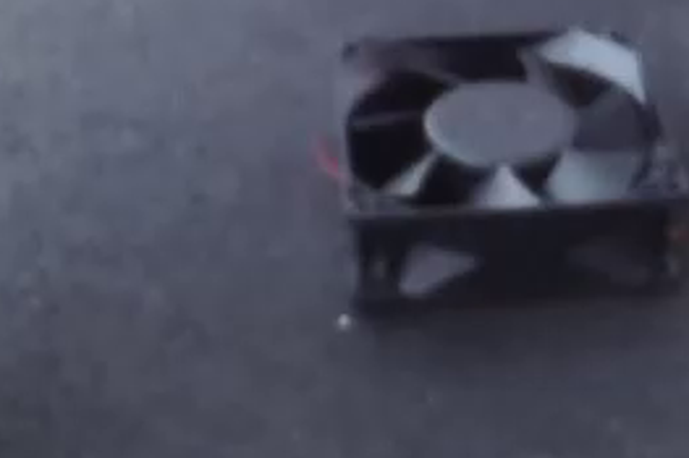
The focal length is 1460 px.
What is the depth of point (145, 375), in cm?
36.9
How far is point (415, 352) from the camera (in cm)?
37.2
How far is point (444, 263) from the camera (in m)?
0.38
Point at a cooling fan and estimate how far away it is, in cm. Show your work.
Location: (512, 158)
Opposite edges: (341, 177), (673, 152)
Size in pixels = √((673 - 341)² + (177 - 152)²) = 333 px
Real size ≈ 9.2 cm
Distance from the camera = focal length × real size / size in pixels = 1460 × 9.2 / 333 = 40.3 cm
